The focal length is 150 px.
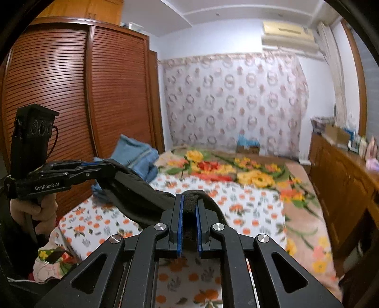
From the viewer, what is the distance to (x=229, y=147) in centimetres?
223.9

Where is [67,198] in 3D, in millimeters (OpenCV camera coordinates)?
(-816, 239, 712)

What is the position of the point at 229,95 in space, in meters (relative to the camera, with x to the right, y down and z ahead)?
(0.588, -0.991, 1.942)

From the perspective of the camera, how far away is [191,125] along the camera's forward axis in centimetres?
237.9

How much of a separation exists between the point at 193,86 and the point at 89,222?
2.25 meters

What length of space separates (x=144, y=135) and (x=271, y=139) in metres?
1.73

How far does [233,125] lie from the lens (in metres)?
2.10

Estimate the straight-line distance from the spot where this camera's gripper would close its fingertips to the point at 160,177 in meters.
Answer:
0.55

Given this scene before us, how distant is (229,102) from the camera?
1.98 metres

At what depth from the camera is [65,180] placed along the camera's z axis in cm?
13.4

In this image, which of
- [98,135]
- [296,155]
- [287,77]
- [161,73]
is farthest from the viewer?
[161,73]

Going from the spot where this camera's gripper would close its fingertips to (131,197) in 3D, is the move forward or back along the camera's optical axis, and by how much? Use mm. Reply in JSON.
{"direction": "forward", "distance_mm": 32}

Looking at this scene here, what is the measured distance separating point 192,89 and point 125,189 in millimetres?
2294

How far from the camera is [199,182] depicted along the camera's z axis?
1.985ft

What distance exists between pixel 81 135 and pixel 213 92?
6.099 feet

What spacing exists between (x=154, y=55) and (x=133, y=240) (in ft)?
8.81

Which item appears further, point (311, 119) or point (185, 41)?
point (185, 41)

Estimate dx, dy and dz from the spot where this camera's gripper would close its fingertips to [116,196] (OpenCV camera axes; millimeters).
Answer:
(-92, 7, 37)

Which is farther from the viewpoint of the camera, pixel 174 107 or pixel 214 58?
pixel 174 107

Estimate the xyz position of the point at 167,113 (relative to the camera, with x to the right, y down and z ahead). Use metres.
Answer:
(-0.369, -0.857, 2.485)

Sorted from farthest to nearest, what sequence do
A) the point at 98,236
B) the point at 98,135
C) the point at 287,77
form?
the point at 287,77 → the point at 98,135 → the point at 98,236

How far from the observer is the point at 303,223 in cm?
57.5

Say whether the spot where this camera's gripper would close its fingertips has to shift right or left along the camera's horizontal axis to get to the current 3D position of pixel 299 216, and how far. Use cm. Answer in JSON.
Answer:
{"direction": "right", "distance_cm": 64.2}

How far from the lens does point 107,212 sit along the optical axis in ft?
1.44

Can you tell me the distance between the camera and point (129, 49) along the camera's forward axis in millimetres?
973

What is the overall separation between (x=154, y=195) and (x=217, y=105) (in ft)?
7.13

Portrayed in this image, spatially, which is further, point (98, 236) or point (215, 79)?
point (215, 79)
